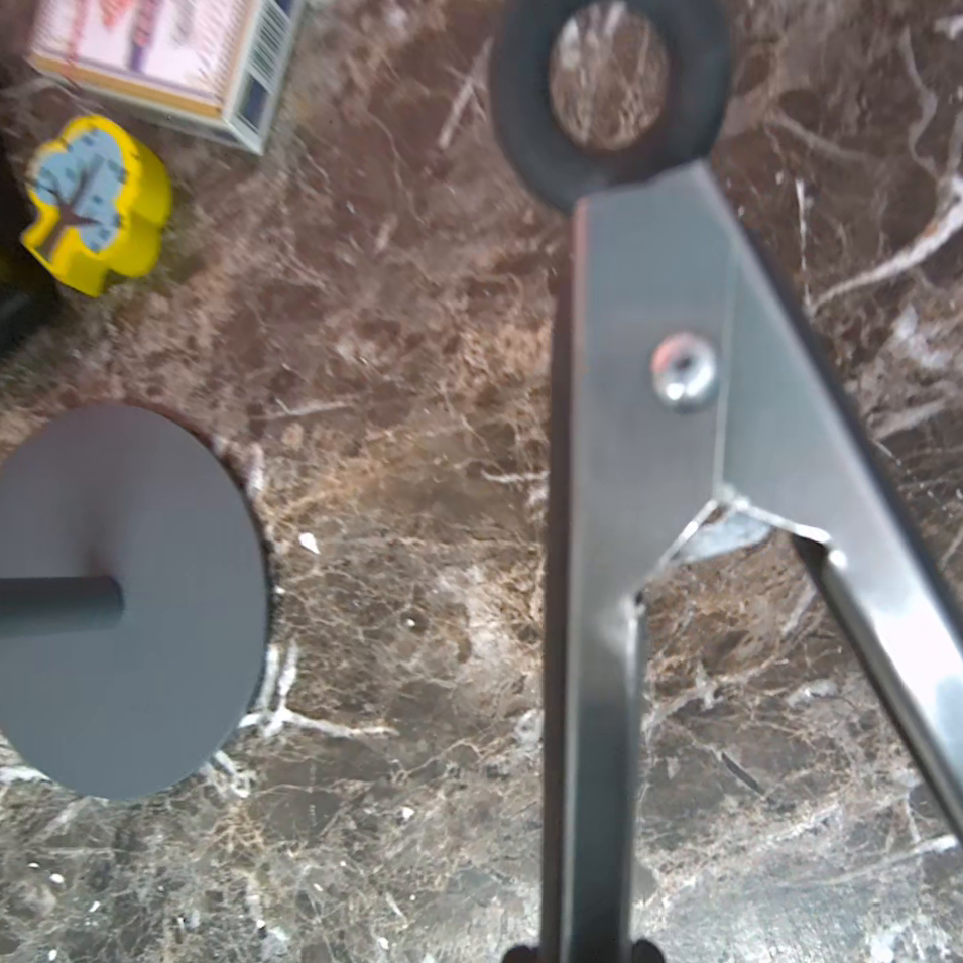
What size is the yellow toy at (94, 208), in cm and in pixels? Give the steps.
Real size ≈ 5.6 cm
Opposite edges: (42, 261), (150, 153)
Size in pixels = √((150 − 42)² + (261 − 153)²) = 153 px
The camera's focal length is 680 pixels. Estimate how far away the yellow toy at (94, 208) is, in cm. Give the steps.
Distance from the camera = focal length × real size / size in pixels = 680 × 5.6 / 153 = 24.9 cm
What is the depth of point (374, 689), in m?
0.24
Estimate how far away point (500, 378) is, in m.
0.23
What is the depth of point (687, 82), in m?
0.06
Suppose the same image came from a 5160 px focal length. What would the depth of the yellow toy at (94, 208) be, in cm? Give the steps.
Distance from the camera = focal length × real size / size in pixels = 5160 × 5.6 / 153 = 188.9 cm
